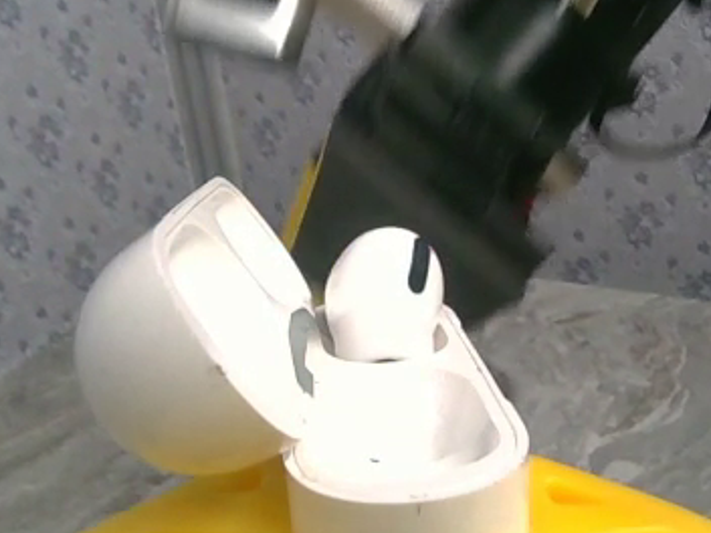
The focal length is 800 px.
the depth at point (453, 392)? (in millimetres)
Looks like 72 mm.
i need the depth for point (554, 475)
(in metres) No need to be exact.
It's roughly 0.08 m from the lens.
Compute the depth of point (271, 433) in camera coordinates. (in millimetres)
Looks like 63 mm.
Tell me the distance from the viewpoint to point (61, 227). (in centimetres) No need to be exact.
Looks like 76 cm.
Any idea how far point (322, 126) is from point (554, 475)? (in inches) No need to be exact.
It comes to 31 in.
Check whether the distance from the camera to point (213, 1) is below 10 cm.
no
